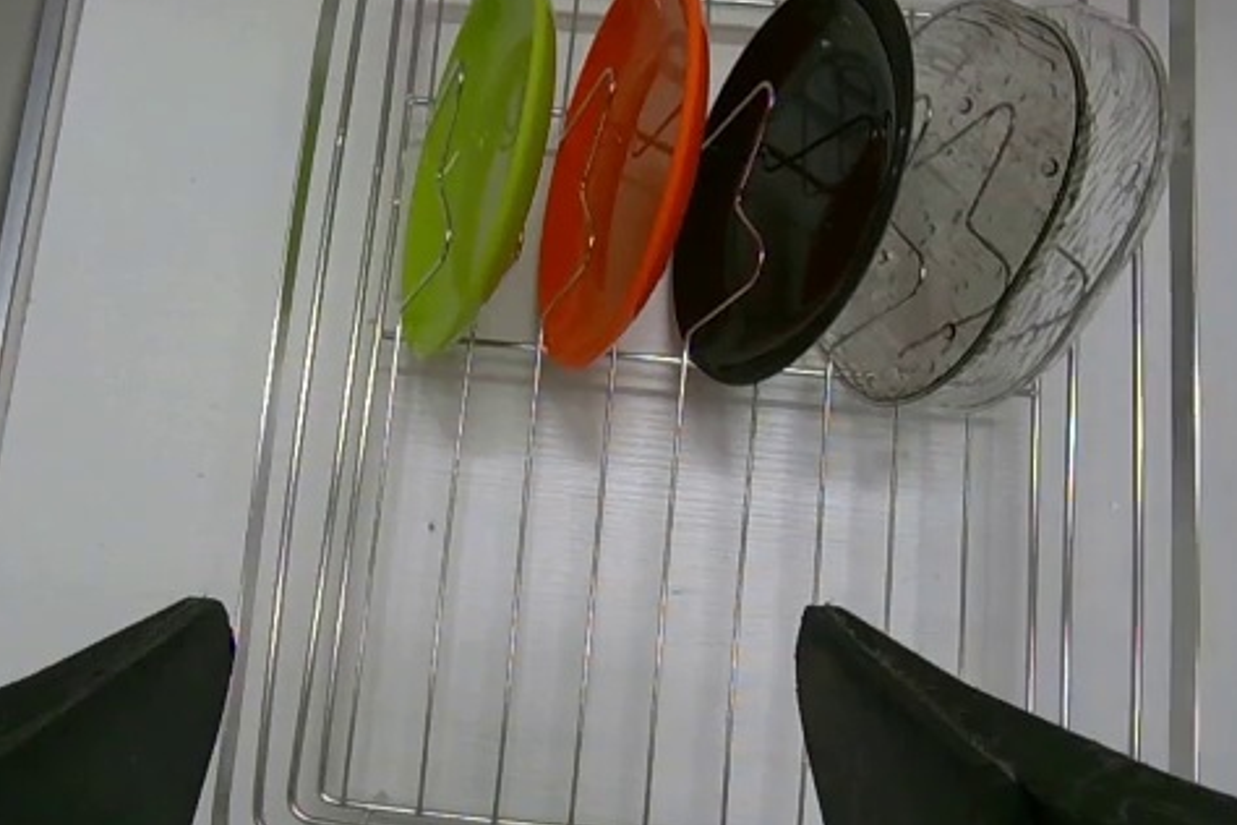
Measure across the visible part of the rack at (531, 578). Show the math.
Real span ≈ 41.1 cm
Edge pixels: (262, 417), (1196, 417)
Span in pixels = 1196 - 262 = 934 px
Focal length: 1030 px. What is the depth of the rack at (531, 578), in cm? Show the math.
Depth = focal length × real span / span in pixels = 1030 × 41.1 / 934 = 45.3 cm
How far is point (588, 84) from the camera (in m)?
0.416
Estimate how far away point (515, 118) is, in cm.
33.0
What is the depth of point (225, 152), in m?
0.472
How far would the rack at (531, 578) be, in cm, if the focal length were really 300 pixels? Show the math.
Depth = focal length × real span / span in pixels = 300 × 41.1 / 934 = 13.2 cm
